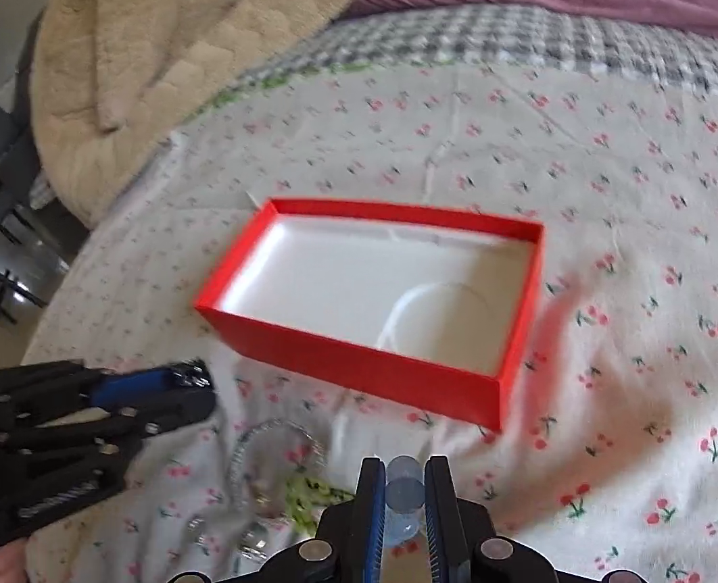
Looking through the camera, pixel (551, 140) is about 30.7 centimeters away.
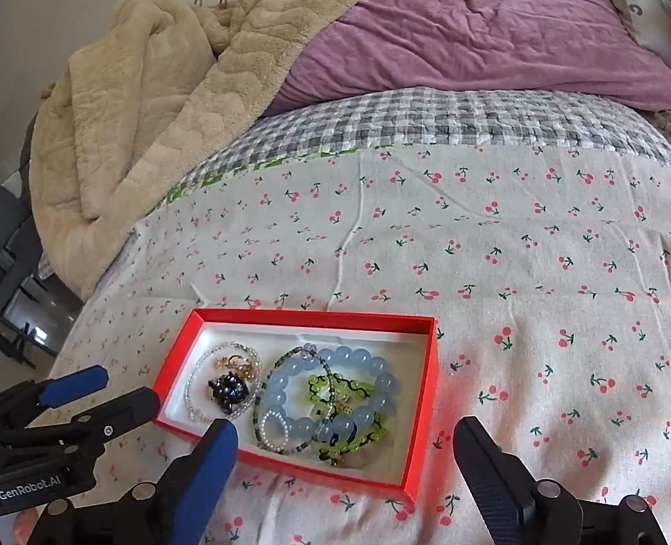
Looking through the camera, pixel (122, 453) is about 22.6 centimeters away.
